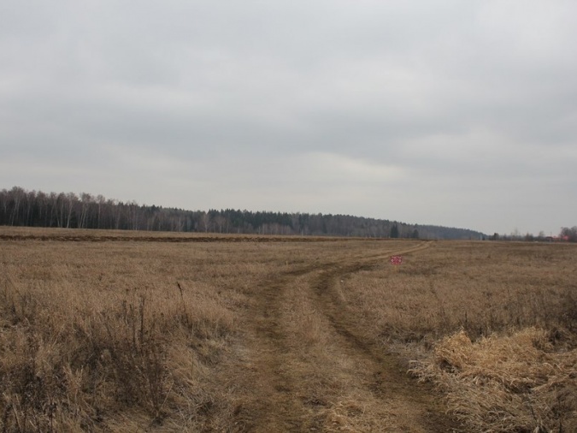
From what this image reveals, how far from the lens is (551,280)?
21871mm

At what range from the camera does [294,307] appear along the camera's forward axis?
13.3m

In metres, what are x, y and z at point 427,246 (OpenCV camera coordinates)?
(23.57, 5.06, 65.50)

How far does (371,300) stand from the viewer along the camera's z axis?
48.0 feet

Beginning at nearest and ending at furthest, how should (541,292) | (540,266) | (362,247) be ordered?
(541,292), (540,266), (362,247)

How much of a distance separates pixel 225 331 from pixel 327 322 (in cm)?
336

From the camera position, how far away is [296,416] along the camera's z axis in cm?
557

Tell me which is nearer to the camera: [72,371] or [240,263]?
[72,371]

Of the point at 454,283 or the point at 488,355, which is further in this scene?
the point at 454,283

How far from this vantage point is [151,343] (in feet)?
22.1

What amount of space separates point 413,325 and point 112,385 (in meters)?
7.80

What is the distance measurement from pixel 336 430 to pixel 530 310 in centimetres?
927

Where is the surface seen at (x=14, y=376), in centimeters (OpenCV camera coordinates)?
(-393, 230, 534)

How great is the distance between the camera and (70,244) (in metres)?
34.6

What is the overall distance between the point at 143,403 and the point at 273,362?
302 centimetres

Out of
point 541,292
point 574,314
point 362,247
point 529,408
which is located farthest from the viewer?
point 362,247

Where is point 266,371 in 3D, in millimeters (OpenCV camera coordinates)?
(-430, 2980, 7300)

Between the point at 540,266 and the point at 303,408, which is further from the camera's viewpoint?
the point at 540,266

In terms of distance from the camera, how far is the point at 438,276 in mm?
22391

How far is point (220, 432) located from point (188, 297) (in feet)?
21.7

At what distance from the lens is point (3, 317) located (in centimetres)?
832

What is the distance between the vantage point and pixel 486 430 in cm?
512

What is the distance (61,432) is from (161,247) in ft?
110
